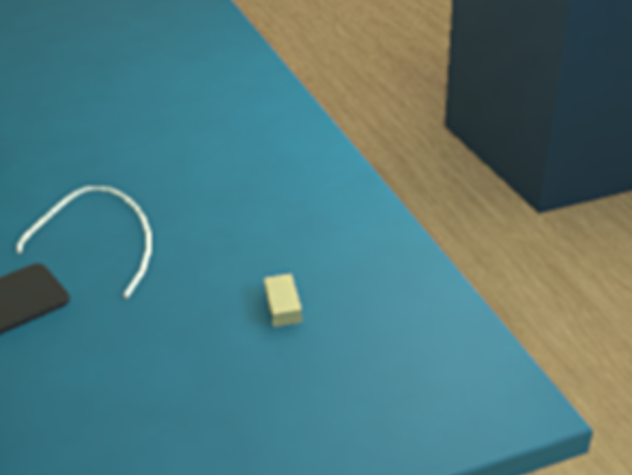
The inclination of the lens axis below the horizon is 35°.
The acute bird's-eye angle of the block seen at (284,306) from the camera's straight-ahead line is 10°.
